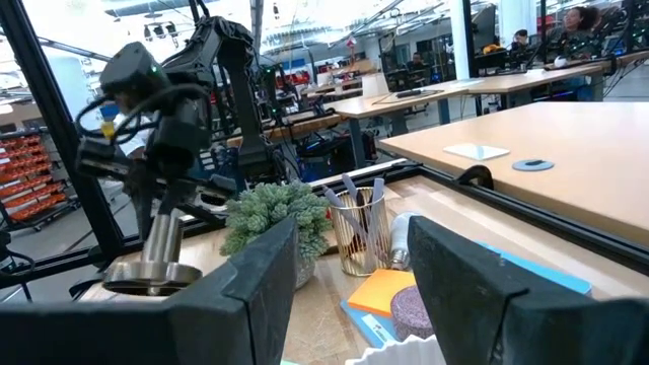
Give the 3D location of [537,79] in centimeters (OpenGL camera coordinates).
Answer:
(140.4, 67.7, -214.2)

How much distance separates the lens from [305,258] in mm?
463

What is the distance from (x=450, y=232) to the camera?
0.092m

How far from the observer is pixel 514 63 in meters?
3.073

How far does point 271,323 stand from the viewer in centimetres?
7.7

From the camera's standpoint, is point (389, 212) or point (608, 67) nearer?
point (389, 212)

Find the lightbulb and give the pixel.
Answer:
(402, 241)

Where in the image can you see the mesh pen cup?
(359, 235)

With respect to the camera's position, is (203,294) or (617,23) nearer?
(203,294)

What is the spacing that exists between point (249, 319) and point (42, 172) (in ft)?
16.153

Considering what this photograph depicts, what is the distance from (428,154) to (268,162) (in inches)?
18.57

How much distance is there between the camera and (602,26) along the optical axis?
8.819 ft

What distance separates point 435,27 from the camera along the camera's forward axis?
4639mm

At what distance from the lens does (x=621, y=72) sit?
250.5 centimetres

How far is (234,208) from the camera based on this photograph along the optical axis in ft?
1.460

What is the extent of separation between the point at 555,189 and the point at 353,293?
1.368 feet

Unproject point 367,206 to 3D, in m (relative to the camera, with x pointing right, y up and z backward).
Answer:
(0.058, -0.031, -0.439)

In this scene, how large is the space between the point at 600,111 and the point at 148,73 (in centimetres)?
122.5
